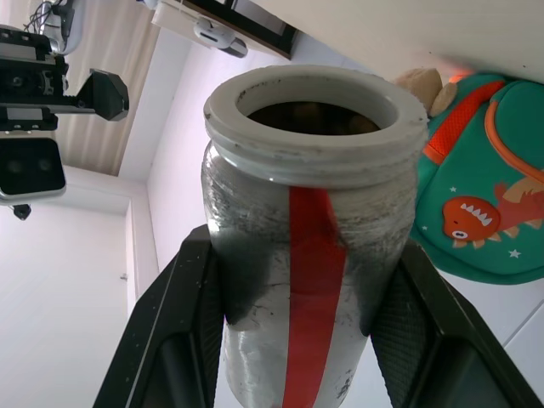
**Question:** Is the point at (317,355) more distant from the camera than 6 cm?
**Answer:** yep

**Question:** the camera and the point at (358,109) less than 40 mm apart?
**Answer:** nope

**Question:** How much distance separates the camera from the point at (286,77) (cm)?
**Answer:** Approximately 6.9 cm.

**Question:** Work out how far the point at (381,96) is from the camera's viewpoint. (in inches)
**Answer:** Roughly 2.6 in.

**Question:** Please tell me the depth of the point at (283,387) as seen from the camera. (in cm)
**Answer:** Estimated at 8.7 cm.

